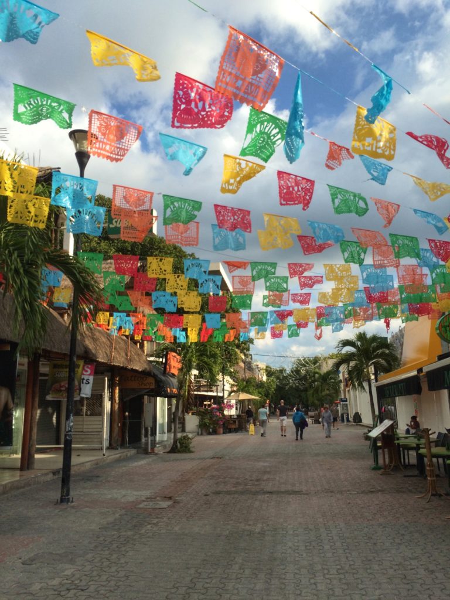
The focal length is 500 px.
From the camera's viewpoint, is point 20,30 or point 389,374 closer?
point 20,30

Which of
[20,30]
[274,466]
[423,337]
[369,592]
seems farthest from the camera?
[423,337]

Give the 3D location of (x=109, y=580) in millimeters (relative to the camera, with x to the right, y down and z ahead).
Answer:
(-1172, 2854, 5078)

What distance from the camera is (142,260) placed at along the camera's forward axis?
32.0 m

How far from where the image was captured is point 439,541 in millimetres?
6332

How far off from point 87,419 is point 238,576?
16173mm

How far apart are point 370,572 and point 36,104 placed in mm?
7395

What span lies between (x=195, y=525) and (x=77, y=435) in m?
14.0

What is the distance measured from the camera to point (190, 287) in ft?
57.1

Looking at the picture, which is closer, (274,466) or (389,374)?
(274,466)

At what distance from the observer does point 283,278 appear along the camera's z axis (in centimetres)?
1539

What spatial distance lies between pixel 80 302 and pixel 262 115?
4977mm

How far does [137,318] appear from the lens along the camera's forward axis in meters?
19.3

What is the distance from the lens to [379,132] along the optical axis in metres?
8.57

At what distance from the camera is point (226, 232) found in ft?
38.6

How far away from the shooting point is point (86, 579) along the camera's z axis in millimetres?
5109

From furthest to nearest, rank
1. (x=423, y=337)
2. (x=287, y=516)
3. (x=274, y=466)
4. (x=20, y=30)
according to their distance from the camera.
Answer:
(x=423, y=337)
(x=274, y=466)
(x=287, y=516)
(x=20, y=30)

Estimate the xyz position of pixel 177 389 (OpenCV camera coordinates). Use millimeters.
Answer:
(-2212, 4167, 23109)

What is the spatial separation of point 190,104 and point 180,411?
2888 centimetres

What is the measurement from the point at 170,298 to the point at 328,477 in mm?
7445

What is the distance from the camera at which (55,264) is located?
9.23m

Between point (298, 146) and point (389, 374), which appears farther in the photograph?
point (389, 374)

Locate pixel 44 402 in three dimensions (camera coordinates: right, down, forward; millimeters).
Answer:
(-7491, 4237, 20672)
